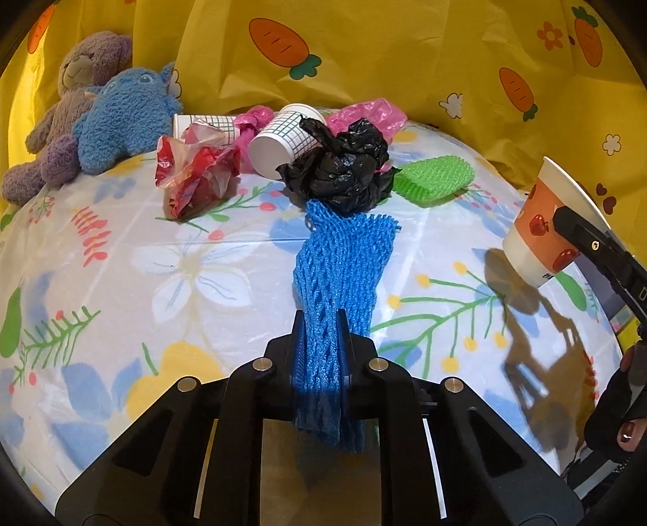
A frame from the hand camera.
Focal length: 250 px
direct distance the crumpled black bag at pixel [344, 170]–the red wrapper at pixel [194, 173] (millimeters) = 113
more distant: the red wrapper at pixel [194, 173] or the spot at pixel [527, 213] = red wrapper at pixel [194, 173]
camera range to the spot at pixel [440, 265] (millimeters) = 176
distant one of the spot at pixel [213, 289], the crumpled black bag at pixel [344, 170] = crumpled black bag at pixel [344, 170]
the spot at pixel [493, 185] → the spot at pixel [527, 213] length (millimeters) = 235
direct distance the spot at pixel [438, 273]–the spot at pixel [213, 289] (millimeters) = 158
